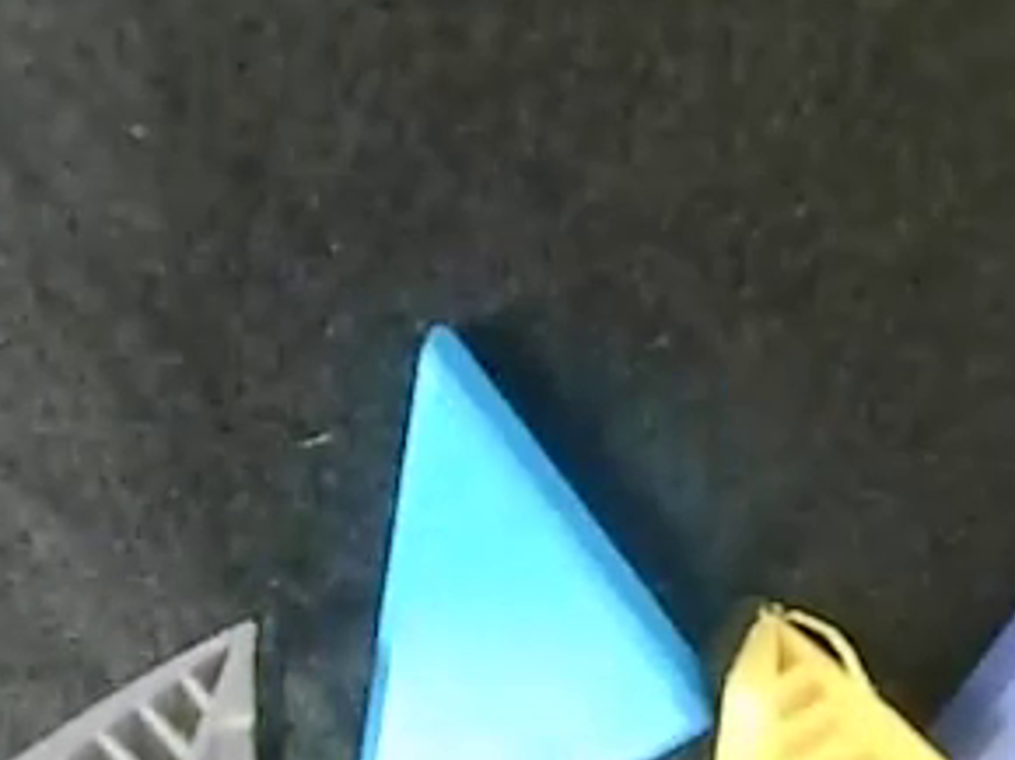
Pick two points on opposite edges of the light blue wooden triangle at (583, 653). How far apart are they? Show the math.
True size ≈ 2.3 cm
Opposite edges: (375, 623), (697, 670)
Apparent size = √((697 - 375)² + (670 - 623)²) = 325 px
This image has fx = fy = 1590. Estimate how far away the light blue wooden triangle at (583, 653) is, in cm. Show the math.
Distance from the camera = focal length × true size / apparent size = 1590 × 2.3 / 325 = 11.3 cm
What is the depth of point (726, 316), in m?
0.104
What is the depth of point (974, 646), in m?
0.109
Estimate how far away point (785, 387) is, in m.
0.105
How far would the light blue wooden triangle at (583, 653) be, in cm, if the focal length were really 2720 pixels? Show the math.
Distance from the camera = focal length × true size / apparent size = 2720 × 2.3 / 325 = 19.2 cm
